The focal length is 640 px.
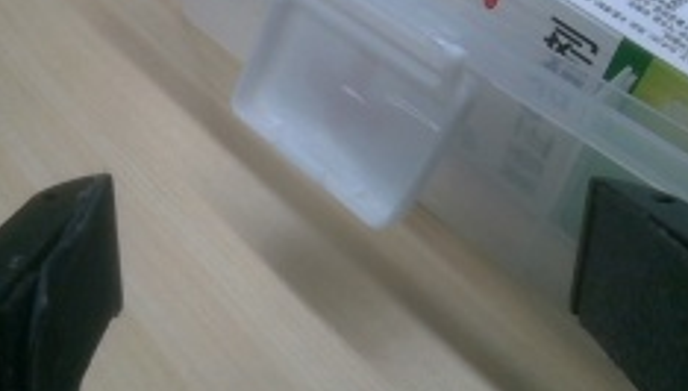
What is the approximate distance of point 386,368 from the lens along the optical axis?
215 mm

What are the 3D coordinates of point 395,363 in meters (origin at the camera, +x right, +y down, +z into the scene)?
(0.016, 0.055, 0.217)

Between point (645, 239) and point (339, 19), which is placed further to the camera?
point (339, 19)

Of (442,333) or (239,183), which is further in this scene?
(239,183)

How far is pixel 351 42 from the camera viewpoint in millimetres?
175

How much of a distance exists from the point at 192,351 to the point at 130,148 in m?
0.094

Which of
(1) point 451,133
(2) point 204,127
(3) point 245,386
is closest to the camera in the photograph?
(1) point 451,133

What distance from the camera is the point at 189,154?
261mm

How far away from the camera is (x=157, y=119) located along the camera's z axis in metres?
0.271

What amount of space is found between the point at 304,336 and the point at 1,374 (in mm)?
163

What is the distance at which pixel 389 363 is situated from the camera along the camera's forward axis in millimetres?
217

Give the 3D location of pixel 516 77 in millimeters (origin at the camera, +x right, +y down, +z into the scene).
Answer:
(40, -28, 154)

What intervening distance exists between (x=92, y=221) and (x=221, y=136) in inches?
7.24

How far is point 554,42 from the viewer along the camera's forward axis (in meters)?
0.178

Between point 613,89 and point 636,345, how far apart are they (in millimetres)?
87

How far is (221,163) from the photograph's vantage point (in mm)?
258

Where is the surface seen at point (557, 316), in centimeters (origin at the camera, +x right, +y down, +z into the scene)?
(7.1, 4.0, 22.4)

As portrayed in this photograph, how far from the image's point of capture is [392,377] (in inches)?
8.42

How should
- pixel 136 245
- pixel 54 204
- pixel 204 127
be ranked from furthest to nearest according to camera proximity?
pixel 204 127, pixel 136 245, pixel 54 204

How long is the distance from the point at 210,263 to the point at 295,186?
0.045 meters

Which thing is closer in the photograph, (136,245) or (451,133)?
(451,133)

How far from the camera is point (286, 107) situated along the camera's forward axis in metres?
0.196
